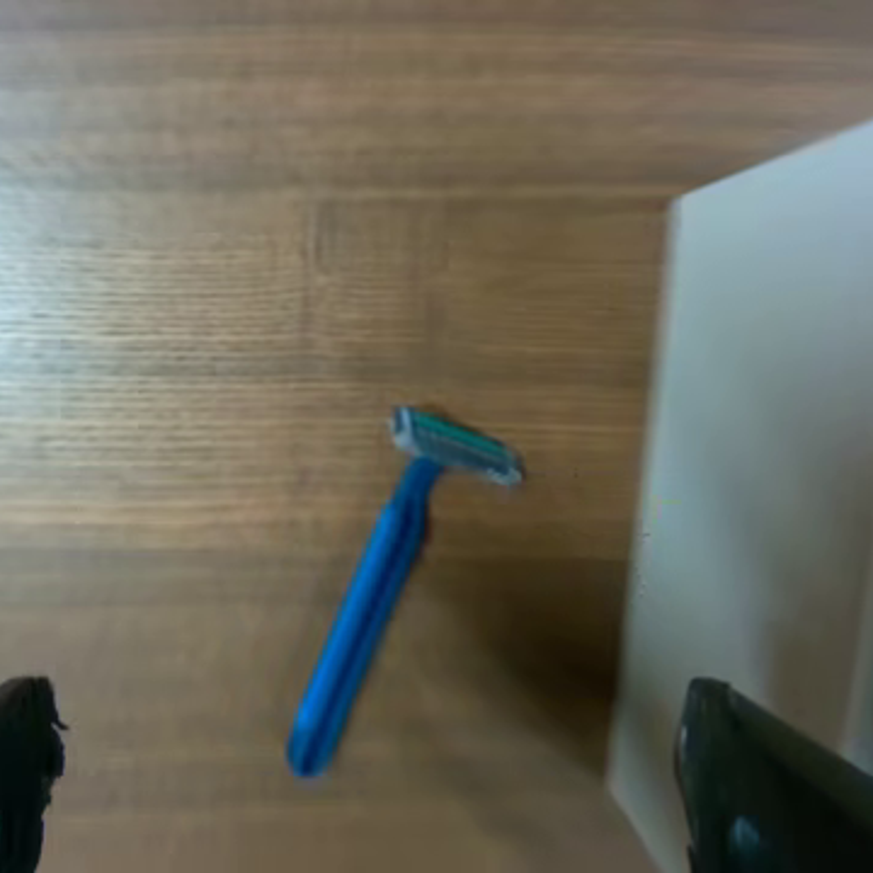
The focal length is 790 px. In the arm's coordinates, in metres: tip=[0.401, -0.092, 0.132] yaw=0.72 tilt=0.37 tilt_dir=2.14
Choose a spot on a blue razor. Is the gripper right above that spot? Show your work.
Blue razor: at (444, 447)
Where the gripper would land: (344, 509)
Gap right in the picture ≈ 0.029 m
Gap up in the picture ≈ 0.018 m
Picture right, in the arm's axes = (cos(yaw), sin(yaw)) = (cos(0.72), sin(0.72)) = (0.752, 0.659)
Picture up, in the arm's axes = (-sin(yaw), cos(yaw)) = (-0.659, 0.752)
Move = gap right × picture right + gap up × picture up = 0.029 × (0.752, 0.659) + 0.018 × (-0.659, 0.752) = (0.010, 0.033) m
New position = tip + move = (0.401, -0.092) + (0.010, 0.033) = (0.411, -0.059) m
Length of the move = √(0.010² + 0.033²) = 0.034 m
Lined up (within 0.02 m)? 0.034 ≥ 0.02, so no
